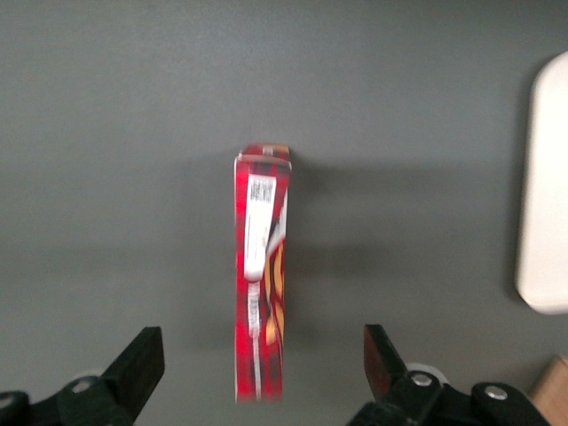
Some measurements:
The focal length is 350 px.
What horizontal direction, left or right, takes the red cookie box seen at x=263, y=302 to the tray seen at x=542, y=194 in this picture? right
would the gripper's fingertips end up beyond the tray seen at x=542, y=194 after going 40 centimetres forward? (yes/no) yes
Answer up or down. In the frame, which way is the tray seen at x=542, y=194 from the red cookie box seen at x=263, y=302? up
After the gripper moves 7 centimetres in its pointing direction, are the fingertips beyond the point level with the red cookie box seen at x=263, y=302? (yes/no) no
